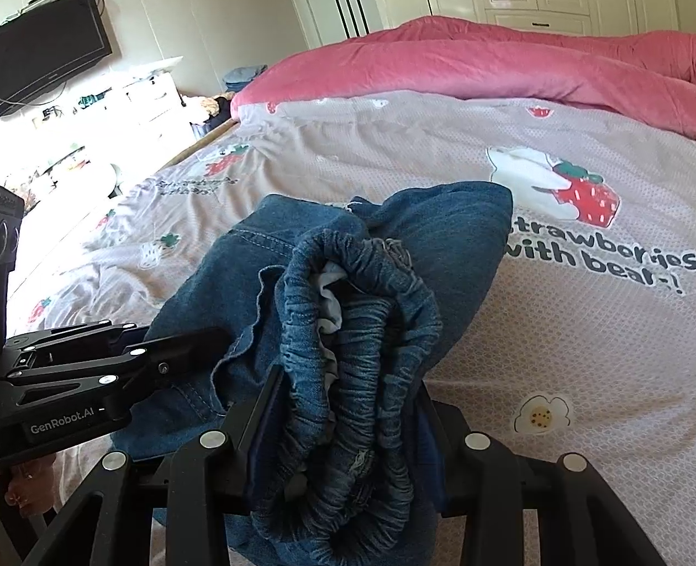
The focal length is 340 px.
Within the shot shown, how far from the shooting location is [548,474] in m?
0.06

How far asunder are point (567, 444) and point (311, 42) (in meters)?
3.74

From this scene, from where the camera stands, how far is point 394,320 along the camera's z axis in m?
0.10

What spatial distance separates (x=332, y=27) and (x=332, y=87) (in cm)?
289.7

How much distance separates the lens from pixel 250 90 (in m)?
0.85

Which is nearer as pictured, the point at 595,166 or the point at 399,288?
the point at 399,288

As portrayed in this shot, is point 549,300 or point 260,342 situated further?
point 549,300

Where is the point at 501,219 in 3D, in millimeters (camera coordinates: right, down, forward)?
(74, -31, 150)

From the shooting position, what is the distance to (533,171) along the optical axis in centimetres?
31.1

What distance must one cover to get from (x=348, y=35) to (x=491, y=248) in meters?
3.51

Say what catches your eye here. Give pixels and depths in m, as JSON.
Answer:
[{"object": "bedsheet", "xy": [597, 325], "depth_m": 0.177}, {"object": "gathered elastic waistband", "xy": [348, 402], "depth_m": 0.095}]

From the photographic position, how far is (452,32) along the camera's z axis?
1.06 metres

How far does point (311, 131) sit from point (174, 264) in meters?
0.34

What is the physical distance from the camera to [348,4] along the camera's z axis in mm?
2413

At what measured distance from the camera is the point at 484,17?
1721 mm

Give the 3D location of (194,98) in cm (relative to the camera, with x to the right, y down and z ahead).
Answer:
(-85.9, -104.5, 156.7)

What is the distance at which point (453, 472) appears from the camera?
0.07 meters

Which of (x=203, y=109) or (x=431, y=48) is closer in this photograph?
(x=431, y=48)
